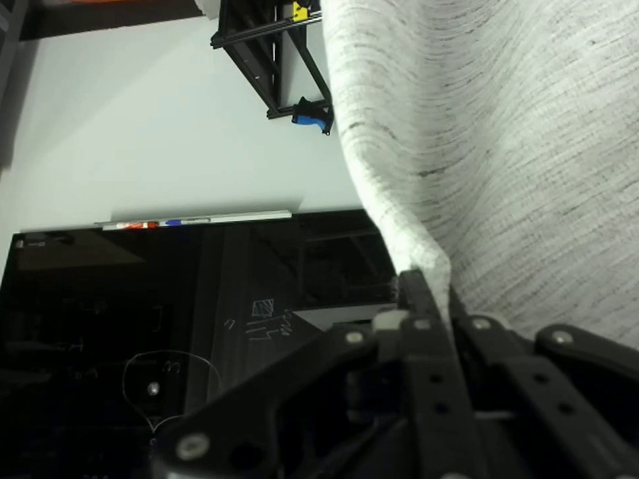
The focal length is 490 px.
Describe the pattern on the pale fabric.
Thin, streaky grey lines
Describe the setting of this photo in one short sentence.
It is an indoor space with a pale wall and a glossy black board mounted on it.
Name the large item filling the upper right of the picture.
A piece of whitish-grey cloth
Please tell me the depth of the black board at (102, 300) as seen from the camera. (in m)
Its depth is about 1.50 metres.
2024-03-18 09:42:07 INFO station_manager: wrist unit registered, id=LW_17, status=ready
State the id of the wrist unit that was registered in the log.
The registered wrist unit's id is LW_17.
Depth reading at point (168, 283), in m?
I'd say 1.47 metres.
What is the distance between the camera and point (184, 410), in m?
1.32 metres or so.
